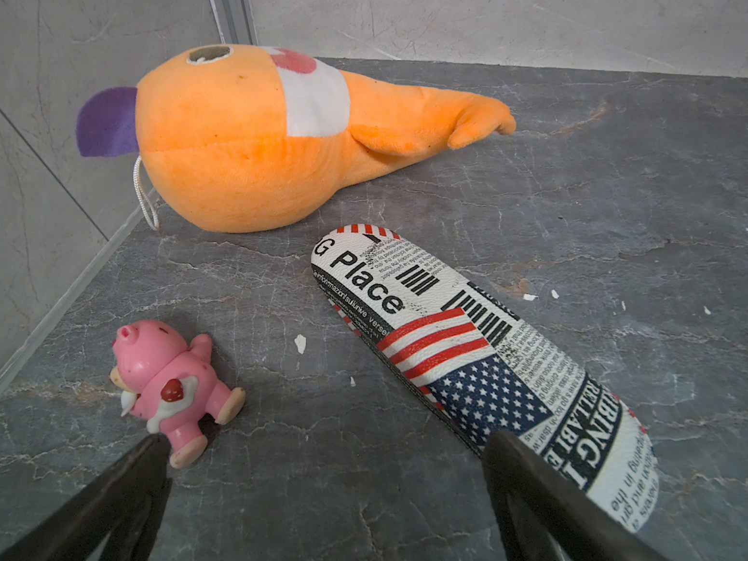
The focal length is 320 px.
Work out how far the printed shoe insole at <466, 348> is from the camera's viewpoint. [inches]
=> 5.2 in
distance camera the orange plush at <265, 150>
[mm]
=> 153 mm
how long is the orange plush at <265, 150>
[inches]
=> 7.9 in
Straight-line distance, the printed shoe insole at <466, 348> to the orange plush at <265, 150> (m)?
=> 0.121 m
